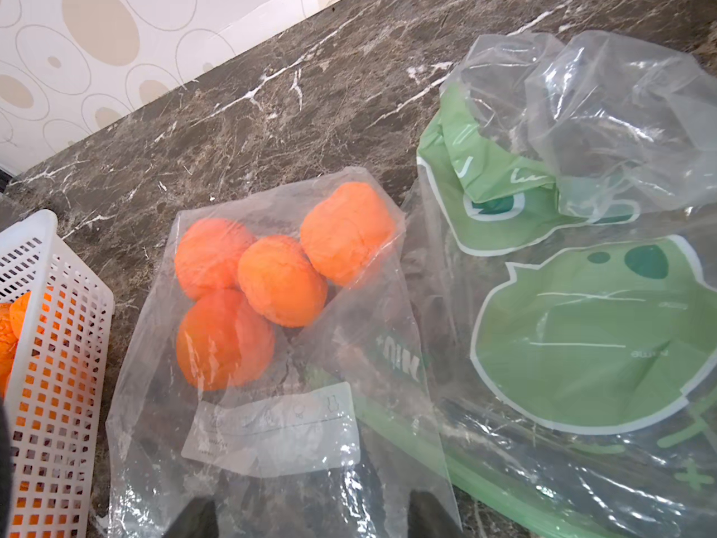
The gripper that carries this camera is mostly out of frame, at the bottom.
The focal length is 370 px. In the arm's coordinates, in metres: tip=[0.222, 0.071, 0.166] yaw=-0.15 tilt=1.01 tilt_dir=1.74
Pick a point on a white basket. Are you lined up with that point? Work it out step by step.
White basket: at (49, 240)
Spot straight below the gripper: (433, 510)
Error right in the image ~ -0.300 m
Error up in the image ~ 0.203 m
Image right, in the arm's axes = (cos(yaw), sin(yaw)) = (cos(-0.15), sin(-0.15)) = (0.989, -0.149)
Image up, in the arm's axes = (-sin(yaw), cos(yaw)) = (0.149, 0.989)
Move = error right * image right + error up * image up = -0.300 * (0.989, -0.149) + 0.203 * (0.149, 0.989) = (-0.266, 0.245) m
Target = tip + move = (0.222, 0.071) + (-0.266, 0.245) = (-0.044, 0.316) m
Length of the move = sqrt((-0.266)**2 + 0.245**2) = 0.362 m
Lined up (within 0.02 m)? 0.362 >= 0.02, so no
